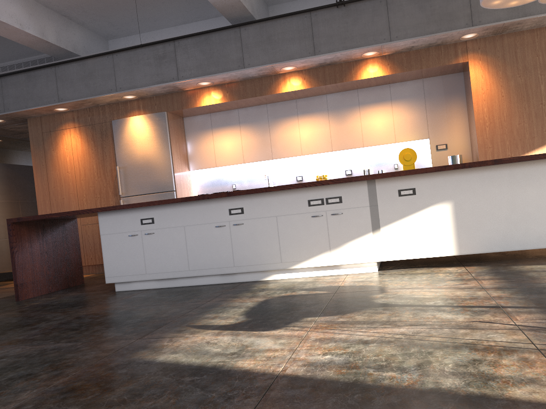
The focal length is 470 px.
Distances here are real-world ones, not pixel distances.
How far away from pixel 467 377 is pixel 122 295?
402cm

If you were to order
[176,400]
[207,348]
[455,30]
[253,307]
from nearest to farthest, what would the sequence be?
1. [176,400]
2. [207,348]
3. [253,307]
4. [455,30]

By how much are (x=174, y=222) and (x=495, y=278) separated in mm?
3225

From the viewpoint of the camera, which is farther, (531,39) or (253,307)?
(531,39)

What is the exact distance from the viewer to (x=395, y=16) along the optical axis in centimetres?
608

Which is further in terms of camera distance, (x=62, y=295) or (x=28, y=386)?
(x=62, y=295)

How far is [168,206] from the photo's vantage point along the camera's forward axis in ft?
16.8

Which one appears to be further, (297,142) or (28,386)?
(297,142)

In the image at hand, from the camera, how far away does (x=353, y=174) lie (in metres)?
7.54

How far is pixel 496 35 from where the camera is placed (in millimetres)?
6261

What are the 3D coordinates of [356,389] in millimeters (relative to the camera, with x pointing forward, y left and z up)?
(1806, -245, -667)

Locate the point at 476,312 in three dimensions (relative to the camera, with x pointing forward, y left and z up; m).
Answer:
(2.73, -1.06, -0.57)

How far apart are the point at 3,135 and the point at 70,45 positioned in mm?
2964

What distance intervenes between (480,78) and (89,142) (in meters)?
6.02

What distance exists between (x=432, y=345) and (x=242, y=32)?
5.51 metres

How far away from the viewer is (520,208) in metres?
4.33

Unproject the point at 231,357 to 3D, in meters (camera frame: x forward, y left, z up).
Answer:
(2.39, 0.31, -0.72)

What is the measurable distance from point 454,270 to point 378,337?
208cm

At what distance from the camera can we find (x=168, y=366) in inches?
92.4

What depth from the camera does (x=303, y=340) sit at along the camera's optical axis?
2.55 metres

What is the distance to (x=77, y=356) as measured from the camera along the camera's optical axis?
107 inches

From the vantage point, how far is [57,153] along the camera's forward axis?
784 centimetres

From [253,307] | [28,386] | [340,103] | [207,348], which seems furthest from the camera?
[340,103]
